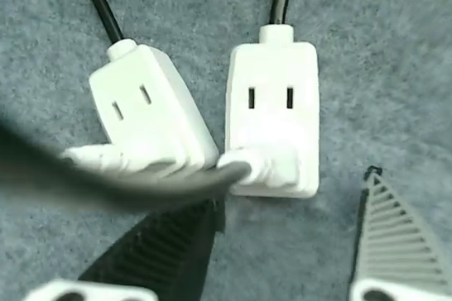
(1) To make space for a caption beside the plug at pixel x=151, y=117, away from the white plastic socket block at pixel x=272, y=93, should the image be padded on the right or left edge?
Options: right | left
Solution: left
(2) Which side of the frame, right or left, would you cut away to lose the white plastic socket block at pixel x=272, y=93 while keeping the plug?
Options: left | right
Solution: right
